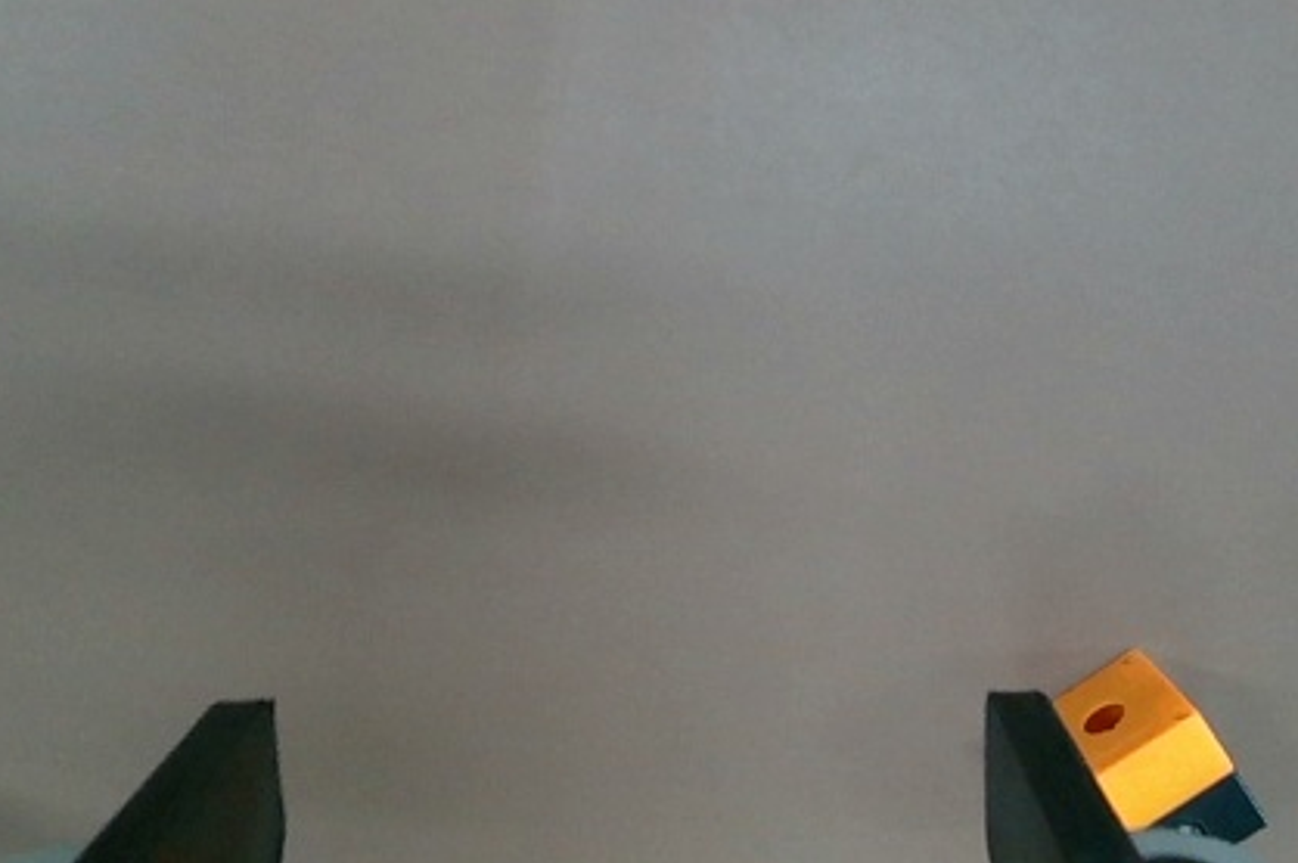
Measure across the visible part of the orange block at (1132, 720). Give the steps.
Physical span: about 7.7 cm
Edge pixels: (1100, 669), (1185, 803)
Span in the image = sqrt((1185 - 1100)^2 + (803 - 669)^2) = 159 px
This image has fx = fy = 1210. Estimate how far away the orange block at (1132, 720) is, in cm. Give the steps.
Distance = focal length * physical span / span in the image = 1210 * 7.7 / 159 = 58.6 cm
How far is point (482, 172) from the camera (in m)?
0.578
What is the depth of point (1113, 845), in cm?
11.3
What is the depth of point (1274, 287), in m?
0.591
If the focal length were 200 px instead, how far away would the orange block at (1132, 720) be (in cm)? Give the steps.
Distance = focal length * physical span / span in the image = 200 * 7.7 / 159 = 9.7 cm
